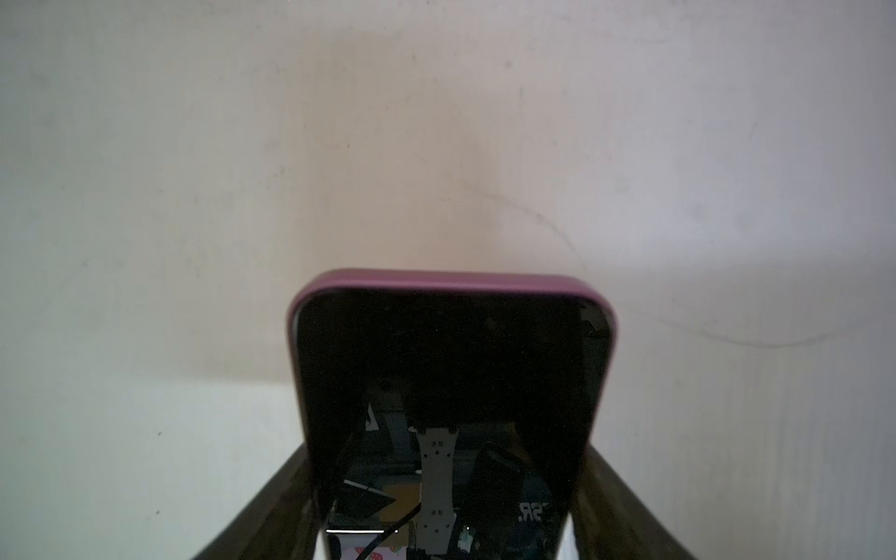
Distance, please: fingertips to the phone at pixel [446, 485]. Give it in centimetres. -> I estimate 1.2 cm.
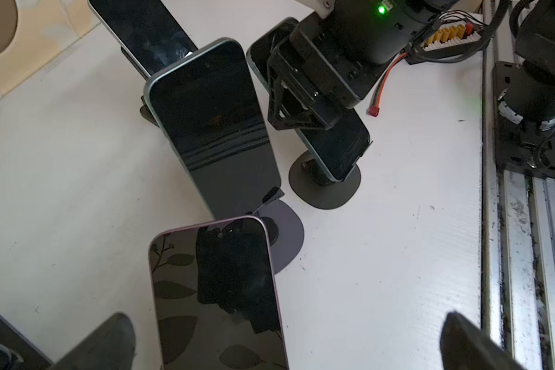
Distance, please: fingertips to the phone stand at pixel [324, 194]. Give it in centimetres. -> I estimate 26.1 cm.
